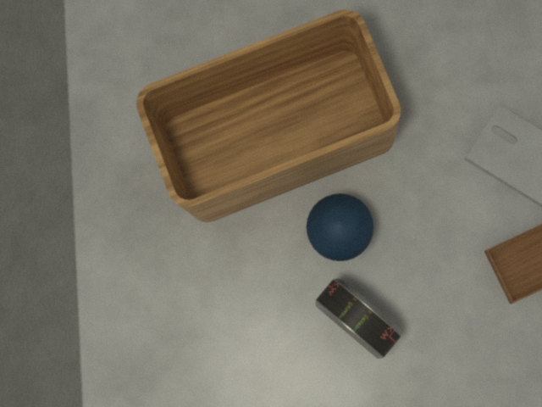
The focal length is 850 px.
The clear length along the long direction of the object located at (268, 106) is 21.5 cm.
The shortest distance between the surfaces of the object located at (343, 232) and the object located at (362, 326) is 1.8 cm.
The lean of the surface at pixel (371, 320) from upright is 75°.
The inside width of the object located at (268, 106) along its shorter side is 11.1 cm.
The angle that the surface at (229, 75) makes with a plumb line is 0°.
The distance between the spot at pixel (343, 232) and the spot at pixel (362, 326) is 9.2 cm.
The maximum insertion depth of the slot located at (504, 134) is 0.4 cm.
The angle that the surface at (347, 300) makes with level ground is 24°.
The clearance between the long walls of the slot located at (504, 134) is 0.9 cm.
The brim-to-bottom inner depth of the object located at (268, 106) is 9.9 cm.
